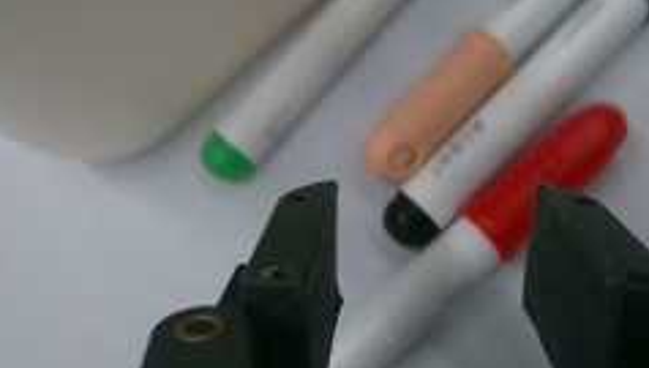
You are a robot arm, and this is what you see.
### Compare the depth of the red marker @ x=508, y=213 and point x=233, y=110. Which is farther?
point x=233, y=110

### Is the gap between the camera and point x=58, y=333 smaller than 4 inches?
no

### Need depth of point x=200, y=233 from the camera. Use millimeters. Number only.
173

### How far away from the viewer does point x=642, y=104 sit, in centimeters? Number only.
15.2

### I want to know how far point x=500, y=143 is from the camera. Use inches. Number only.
5.7

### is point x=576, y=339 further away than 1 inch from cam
yes

